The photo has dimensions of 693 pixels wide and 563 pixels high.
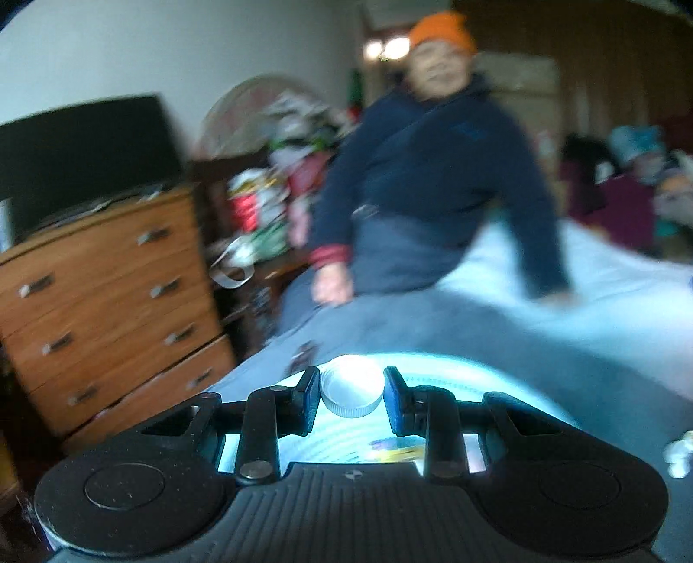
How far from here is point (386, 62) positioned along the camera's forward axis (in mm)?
2391

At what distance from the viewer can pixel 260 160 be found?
1.65 meters

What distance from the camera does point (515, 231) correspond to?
0.74 meters

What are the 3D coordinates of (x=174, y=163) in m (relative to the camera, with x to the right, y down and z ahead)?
(-0.767, -0.565, 1.135)

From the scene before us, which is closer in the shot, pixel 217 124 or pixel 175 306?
pixel 175 306

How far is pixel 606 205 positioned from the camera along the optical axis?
1244mm

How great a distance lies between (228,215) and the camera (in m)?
1.46

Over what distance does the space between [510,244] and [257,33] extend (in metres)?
1.91

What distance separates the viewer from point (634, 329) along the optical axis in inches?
18.44

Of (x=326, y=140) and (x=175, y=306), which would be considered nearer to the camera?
(x=175, y=306)

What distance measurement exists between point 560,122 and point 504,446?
74.98 inches

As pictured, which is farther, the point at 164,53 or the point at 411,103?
the point at 164,53

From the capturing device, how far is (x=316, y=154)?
5.583ft

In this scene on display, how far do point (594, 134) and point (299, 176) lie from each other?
6.064 ft

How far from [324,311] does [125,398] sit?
2.590ft

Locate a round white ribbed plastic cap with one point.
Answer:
(351, 393)

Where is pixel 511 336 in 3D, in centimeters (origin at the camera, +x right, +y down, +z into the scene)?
(33.2, 8.6, 63.8)

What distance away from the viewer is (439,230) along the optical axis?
2.576 ft
